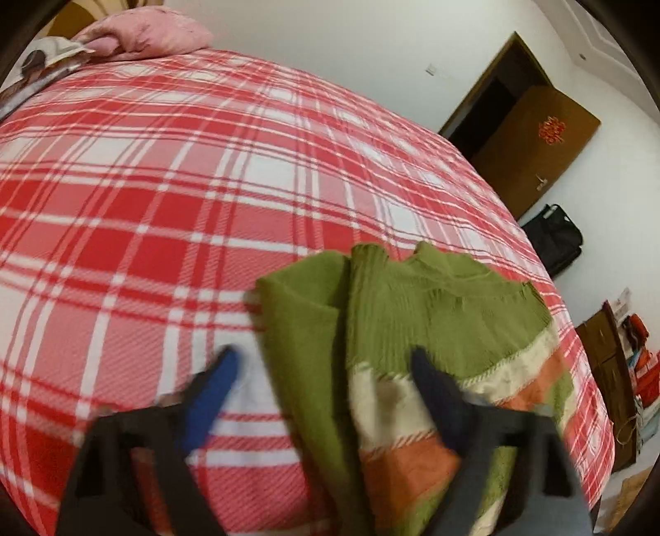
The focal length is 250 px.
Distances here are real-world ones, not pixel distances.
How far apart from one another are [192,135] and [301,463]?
0.27m

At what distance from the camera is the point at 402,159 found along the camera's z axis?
423mm

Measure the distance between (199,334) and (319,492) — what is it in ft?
0.31

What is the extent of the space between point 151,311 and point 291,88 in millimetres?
570

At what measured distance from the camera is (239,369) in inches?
4.01

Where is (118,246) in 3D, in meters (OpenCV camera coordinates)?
(-0.116, -0.020, 0.108)

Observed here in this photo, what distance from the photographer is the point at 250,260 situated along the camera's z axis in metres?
0.14

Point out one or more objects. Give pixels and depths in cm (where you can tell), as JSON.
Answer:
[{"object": "small knit sweater", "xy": [437, 305], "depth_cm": 18.4}, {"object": "brown door", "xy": [532, 139]}, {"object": "black bag", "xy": [553, 239]}, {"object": "red plaid bedspread", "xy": [164, 185], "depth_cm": 14.5}]

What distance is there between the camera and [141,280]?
106mm

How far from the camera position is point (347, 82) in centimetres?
133.3

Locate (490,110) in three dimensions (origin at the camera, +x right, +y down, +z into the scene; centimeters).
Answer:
(249.4, -253.4, 245.4)

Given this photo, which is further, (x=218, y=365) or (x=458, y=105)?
(x=458, y=105)

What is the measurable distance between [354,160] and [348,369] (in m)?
0.28

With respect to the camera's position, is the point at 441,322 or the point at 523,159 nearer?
the point at 441,322

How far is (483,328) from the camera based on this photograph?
0.655 feet

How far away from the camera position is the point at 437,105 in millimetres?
1558

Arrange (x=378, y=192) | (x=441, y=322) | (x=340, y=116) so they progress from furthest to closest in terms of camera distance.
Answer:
(x=340, y=116), (x=378, y=192), (x=441, y=322)

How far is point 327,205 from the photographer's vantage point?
8.30 inches
